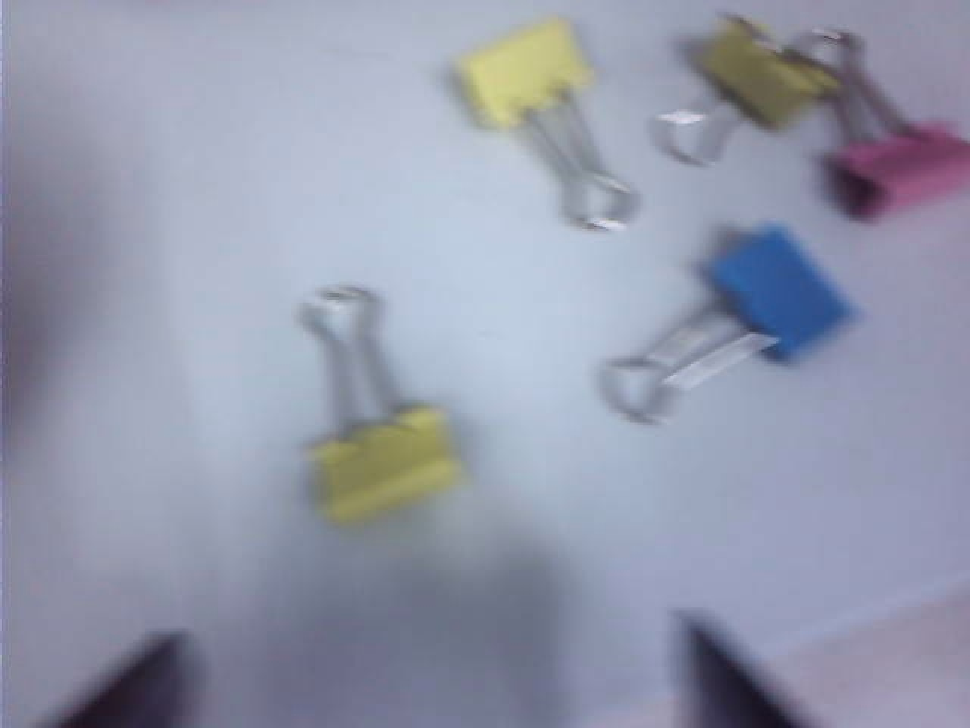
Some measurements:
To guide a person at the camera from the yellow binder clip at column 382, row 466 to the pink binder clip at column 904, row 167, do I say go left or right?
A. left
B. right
B.
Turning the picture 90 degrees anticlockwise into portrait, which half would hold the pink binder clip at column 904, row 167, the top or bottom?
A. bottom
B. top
B.
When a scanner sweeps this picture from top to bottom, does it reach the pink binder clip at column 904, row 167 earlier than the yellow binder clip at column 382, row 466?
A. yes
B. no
A.
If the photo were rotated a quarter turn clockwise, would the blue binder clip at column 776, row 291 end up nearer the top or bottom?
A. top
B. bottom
B.
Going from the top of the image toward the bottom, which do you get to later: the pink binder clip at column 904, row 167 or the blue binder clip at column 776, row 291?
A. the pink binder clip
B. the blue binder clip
B.
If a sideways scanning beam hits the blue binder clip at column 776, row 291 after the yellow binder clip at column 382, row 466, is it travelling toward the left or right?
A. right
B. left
A.
